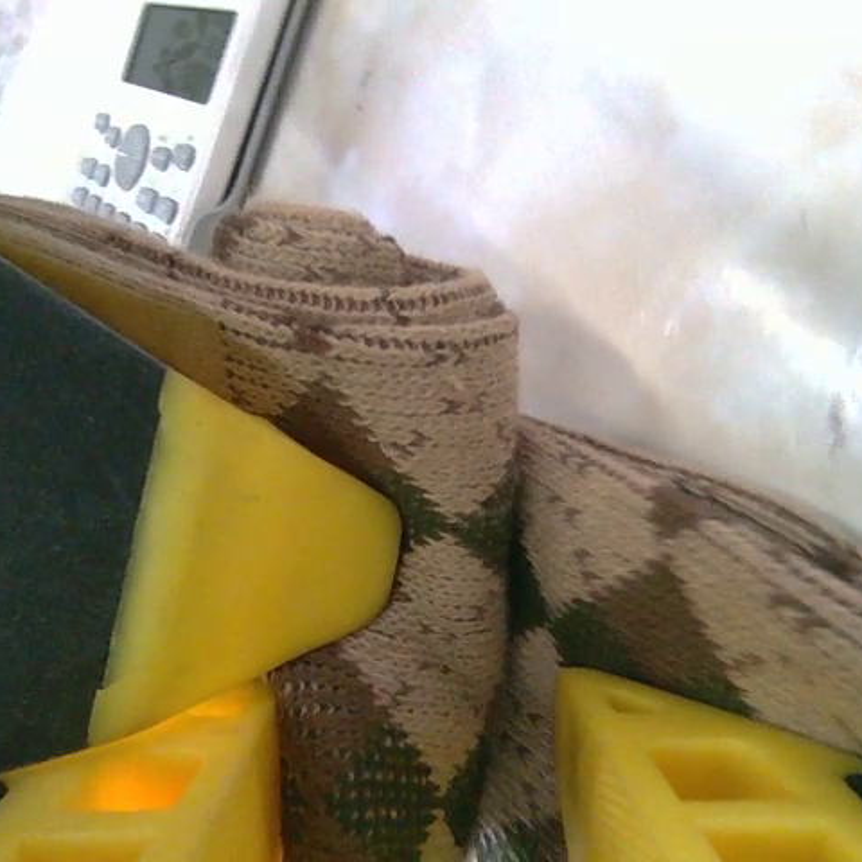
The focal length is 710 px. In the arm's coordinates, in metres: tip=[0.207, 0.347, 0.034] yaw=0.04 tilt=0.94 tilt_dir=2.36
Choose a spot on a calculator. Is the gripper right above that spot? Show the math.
Calculator: at (157, 108)
Where the gripper would land: (430, 705)
Error right in the picture ≈ -0.103 m
Error up in the picture ≈ 0.140 m
Picture right, in the arm's axes = (cos(yaw), sin(yaw)) = (cos(0.04), sin(0.04)) = (0.999, 0.040)
Picture up, in the arm's axes = (-sin(yaw), cos(yaw)) = (-0.040, 0.999)
Move = error right * picture right + error up * picture up = -0.103 * (0.999, 0.040) + 0.140 * (-0.040, 0.999) = (-0.108, 0.136) m
Target = tip + move = (0.207, 0.347) + (-0.108, 0.136) = (0.099, 0.483) m
Length of the move = sqrt((-0.108)^2 + 0.136^2) = 0.174 m
Lined up (within 0.02 m)? 0.174 >= 0.02, so no
